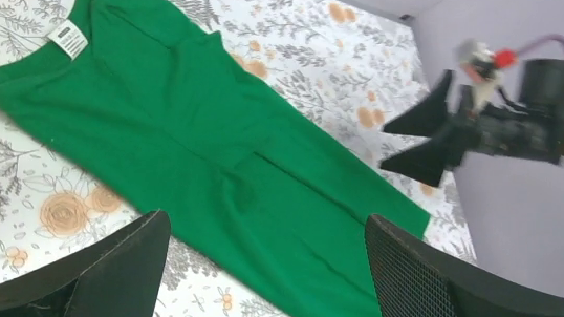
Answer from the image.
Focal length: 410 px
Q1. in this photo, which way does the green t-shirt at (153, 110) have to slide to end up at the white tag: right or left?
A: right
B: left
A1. B

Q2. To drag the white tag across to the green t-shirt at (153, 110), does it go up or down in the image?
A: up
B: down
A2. B

